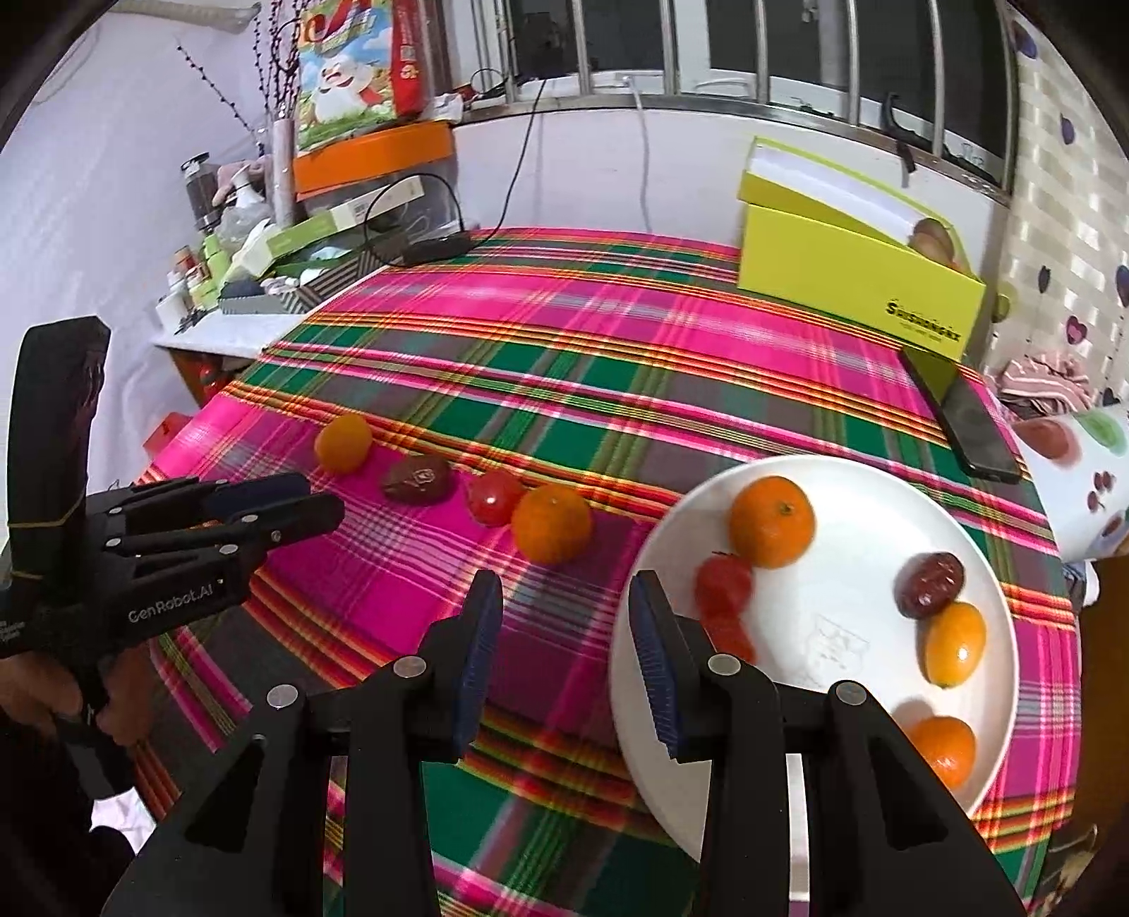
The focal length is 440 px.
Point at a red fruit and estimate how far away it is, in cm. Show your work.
Position in the image: (495, 492)
Endpoints: (479, 522), (506, 471)
Size in pixels = √((506 − 479)² + (522 − 471)²) = 58 px
Actual size ≈ 2.7 cm
Distance from the camera = focal length × actual size ÷ size in pixels = 440 × 2.7 ÷ 58 = 20.5 cm
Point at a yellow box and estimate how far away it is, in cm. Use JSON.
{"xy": [805, 252], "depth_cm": 33.2}
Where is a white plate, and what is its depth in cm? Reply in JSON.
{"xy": [820, 618], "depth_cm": 15.5}
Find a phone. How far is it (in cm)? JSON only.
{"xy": [923, 367], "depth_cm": 27.6}
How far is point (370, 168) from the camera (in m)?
0.512
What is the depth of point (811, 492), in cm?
18.6
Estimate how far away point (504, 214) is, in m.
0.704
